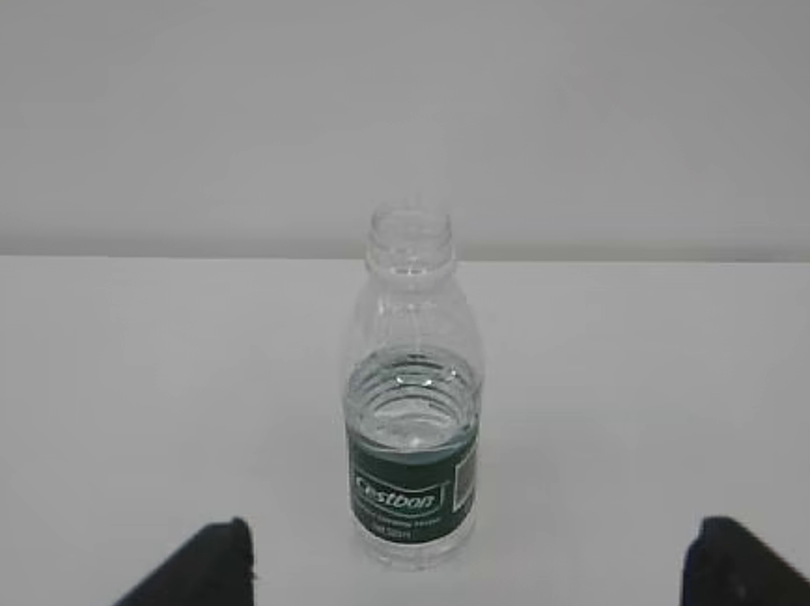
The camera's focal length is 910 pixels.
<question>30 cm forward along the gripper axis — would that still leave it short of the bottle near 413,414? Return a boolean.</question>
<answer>False</answer>
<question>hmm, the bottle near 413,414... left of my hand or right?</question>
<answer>Left.</answer>
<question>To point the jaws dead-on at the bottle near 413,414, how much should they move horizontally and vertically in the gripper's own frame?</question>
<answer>Left 1.6 cm, down 9.9 cm.</answer>
